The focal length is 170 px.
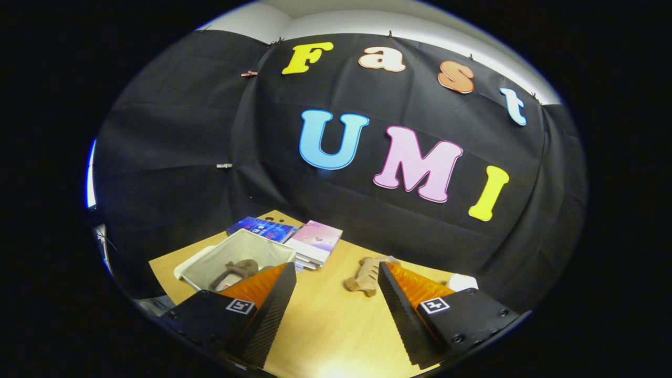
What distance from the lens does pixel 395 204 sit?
773 millimetres

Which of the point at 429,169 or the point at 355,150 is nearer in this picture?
the point at 429,169

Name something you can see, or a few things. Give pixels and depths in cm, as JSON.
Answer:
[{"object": "table", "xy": [325, 314], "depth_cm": 38.6}, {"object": "open storage box", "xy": [209, 262], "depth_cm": 32.5}]

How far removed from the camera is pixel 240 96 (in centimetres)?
90.4

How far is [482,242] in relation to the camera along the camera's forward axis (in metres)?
0.64

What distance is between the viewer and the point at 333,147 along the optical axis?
2.689ft

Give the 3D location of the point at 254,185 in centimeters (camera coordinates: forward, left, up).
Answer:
(106.3, 57.8, 8.3)

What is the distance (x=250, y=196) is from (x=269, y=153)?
0.39m

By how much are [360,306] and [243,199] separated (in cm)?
108.7

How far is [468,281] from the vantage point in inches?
16.36

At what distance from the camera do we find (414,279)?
101 mm

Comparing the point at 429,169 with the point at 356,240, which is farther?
the point at 356,240

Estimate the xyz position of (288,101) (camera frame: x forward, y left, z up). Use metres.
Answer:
(0.859, 0.314, 0.656)

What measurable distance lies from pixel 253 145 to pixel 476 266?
1.66 m

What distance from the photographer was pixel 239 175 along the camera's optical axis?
3.485 feet

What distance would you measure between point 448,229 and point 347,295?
57.9cm

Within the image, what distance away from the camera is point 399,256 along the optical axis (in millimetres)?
821

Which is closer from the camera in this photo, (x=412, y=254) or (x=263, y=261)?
(x=263, y=261)
